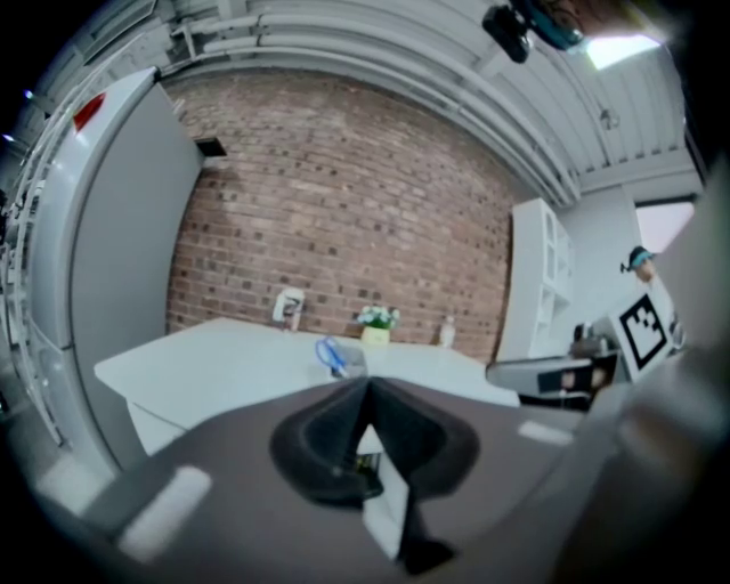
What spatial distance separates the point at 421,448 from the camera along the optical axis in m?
0.055

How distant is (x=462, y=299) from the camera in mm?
1014

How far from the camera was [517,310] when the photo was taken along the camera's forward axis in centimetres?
100.0

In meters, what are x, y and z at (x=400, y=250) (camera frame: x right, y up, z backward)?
(0.185, 0.221, -0.881)

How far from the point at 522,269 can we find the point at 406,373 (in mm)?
1208

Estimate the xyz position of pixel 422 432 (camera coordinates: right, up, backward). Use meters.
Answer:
(0.023, -0.057, -0.056)

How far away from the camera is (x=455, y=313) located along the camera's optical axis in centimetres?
100.1

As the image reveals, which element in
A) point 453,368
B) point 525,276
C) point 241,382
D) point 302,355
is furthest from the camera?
point 525,276

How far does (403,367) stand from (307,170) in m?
0.982

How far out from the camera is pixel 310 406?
6.1 cm

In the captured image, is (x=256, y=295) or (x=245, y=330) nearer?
(x=245, y=330)

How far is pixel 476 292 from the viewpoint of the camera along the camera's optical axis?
3.438 feet

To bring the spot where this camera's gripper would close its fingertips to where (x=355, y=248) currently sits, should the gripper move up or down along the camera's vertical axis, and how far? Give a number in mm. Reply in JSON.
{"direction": "up", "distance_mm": 268}

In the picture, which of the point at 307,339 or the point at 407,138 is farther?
the point at 407,138

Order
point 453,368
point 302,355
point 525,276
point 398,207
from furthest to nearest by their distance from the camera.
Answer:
point 525,276, point 398,207, point 453,368, point 302,355

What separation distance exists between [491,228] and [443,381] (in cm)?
119.6

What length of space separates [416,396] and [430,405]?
1.2 centimetres

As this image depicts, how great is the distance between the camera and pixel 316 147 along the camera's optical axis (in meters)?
0.734

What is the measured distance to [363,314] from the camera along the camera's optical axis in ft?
2.454

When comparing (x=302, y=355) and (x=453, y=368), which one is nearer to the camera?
(x=302, y=355)

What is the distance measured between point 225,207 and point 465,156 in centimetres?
162.1

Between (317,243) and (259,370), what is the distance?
1.919 feet

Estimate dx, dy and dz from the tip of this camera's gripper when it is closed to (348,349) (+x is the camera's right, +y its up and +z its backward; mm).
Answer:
(-52, -91, -309)

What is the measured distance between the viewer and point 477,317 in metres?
1.062

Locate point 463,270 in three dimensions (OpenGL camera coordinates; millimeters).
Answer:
(624, 137, -1007)

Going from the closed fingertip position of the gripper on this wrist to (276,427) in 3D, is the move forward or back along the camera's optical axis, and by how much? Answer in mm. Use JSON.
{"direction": "back", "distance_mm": 67}

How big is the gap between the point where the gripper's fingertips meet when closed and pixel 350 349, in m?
0.327
